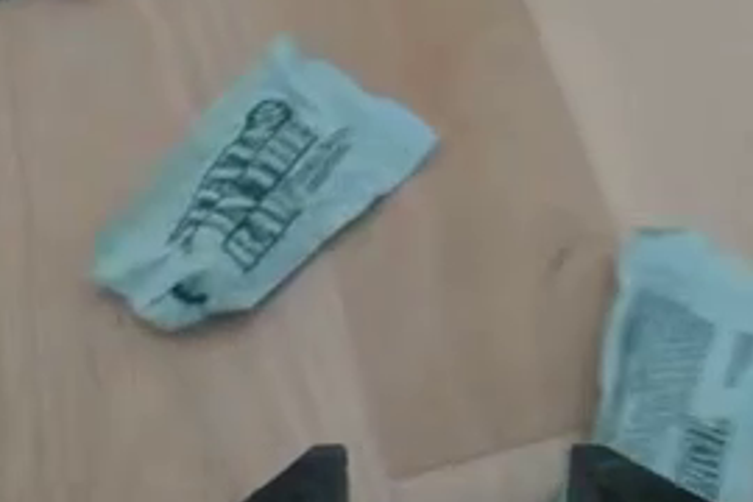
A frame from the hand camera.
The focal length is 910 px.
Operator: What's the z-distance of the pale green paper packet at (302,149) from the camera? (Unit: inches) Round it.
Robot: Roughly 6 inches.
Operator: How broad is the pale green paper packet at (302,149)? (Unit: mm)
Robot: Close to 29 millimeters.
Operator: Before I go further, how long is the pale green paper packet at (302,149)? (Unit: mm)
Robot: Best guess, 55 millimeters.
